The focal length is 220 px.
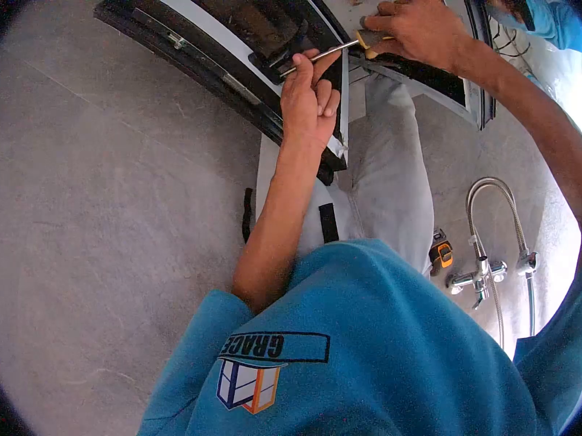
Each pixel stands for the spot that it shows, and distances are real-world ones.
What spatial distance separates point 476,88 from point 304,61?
0.292m

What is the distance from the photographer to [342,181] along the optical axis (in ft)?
1.539

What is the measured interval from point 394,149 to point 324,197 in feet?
0.581

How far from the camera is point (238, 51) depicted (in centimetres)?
21.4

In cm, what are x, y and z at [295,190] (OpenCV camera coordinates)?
(0.6, -3.3, 26.7)

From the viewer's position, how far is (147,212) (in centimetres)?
28.3

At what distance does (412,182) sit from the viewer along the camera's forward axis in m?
0.370

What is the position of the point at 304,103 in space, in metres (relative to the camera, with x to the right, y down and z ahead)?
(0.015, -0.131, 0.231)

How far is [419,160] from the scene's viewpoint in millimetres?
390

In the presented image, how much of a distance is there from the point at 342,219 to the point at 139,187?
33.8cm

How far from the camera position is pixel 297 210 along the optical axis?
27.6cm

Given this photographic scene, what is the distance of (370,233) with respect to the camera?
14.30 inches

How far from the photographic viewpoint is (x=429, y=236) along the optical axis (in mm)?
348

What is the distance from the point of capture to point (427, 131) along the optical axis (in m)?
0.675

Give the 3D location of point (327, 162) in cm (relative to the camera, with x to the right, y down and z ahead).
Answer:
(6.6, -10.0, 39.4)
